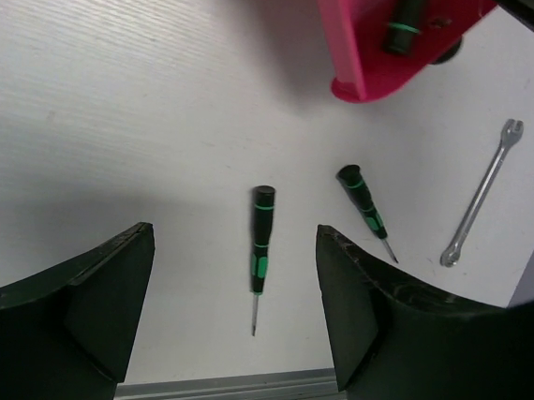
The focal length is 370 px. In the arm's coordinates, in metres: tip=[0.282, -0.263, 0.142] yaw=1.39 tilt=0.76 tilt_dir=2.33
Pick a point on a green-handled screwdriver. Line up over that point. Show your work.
Green-handled screwdriver: pixel (263, 193)
Where the gripper would land: (152, 167)
Gap right in the picture ≈ 0.081 m
Gap up in the picture ≈ -0.028 m
Picture right, in the arm's axes = (cos(yaw), sin(yaw)) = (cos(1.39), sin(1.39)) = (0.180, 0.984)
Picture up, in the arm's axes = (-sin(yaw), cos(yaw)) = (-0.984, 0.180)
Move = gap right * picture right + gap up * picture up = 0.081 * (0.180, 0.984) + (-0.028) * (-0.984, 0.180) = (0.042, 0.075) m
Target = tip + move = (0.282, -0.263) + (0.042, 0.075) = (0.324, -0.188) m
Length of the move = sqrt(0.042^2 + 0.075^2) = 0.086 m
Lined up to begin with (within 0.02 m)? 0.086 >= 0.02, so no
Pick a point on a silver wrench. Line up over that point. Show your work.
Silver wrench: pixel (512, 129)
Where the gripper would land: (152, 167)
Gap right in the picture ≈ 0.410 m
Gap up in the picture ≈ 0.004 m
Picture right, in the arm's axes = (cos(yaw), sin(yaw)) = (cos(1.39), sin(1.39)) = (0.180, 0.984)
Picture up, in the arm's axes = (-sin(yaw), cos(yaw)) = (-0.984, 0.180)
Move = gap right * picture right + gap up * picture up = 0.410 * (0.180, 0.984) + 0.004 * (-0.984, 0.180) = (0.070, 0.404) m
Target = tip + move = (0.282, -0.263) + (0.070, 0.404) = (0.352, 0.141) m
Length of the move = sqrt(0.070^2 + 0.404^2) = 0.410 m
Lined up to begin with (within 0.02 m)? 0.410 >= 0.02, so no
